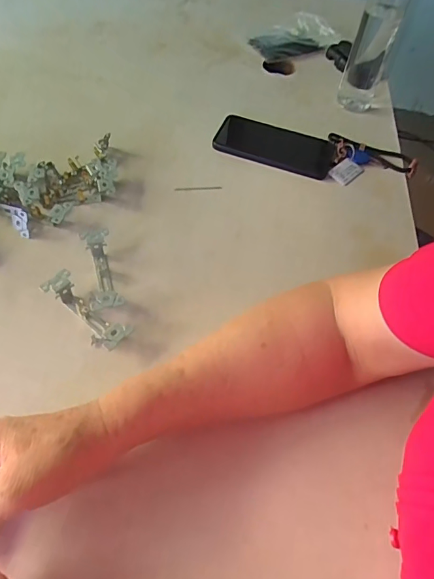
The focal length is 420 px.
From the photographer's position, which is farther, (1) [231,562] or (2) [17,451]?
(1) [231,562]

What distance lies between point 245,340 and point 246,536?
153 mm

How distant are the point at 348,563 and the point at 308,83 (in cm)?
70.4

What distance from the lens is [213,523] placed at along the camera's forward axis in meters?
0.332

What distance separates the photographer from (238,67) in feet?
2.466

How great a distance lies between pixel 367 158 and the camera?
605 mm

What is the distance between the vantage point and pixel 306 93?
0.713m

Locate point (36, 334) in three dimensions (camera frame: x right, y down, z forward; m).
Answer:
(-0.177, 0.044, 0.412)

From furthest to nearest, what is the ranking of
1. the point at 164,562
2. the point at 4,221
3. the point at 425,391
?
the point at 4,221 → the point at 425,391 → the point at 164,562

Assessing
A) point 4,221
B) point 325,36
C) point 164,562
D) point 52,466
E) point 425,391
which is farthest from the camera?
point 325,36

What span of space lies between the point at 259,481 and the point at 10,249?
35.8 centimetres

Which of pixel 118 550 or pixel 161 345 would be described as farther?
pixel 161 345

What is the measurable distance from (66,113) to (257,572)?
59.1 cm

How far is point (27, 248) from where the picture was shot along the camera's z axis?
472 millimetres

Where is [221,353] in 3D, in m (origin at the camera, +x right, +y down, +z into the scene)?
(0.003, 0.051, 0.333)

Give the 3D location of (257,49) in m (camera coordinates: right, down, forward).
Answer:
(0.075, -0.443, 0.771)

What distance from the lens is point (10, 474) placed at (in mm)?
261

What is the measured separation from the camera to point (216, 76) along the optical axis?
776mm

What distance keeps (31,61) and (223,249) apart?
1.532 ft

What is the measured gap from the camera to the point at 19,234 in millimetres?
478

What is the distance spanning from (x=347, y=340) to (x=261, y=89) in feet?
1.706

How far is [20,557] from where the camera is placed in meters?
0.313

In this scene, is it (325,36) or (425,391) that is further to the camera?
(325,36)
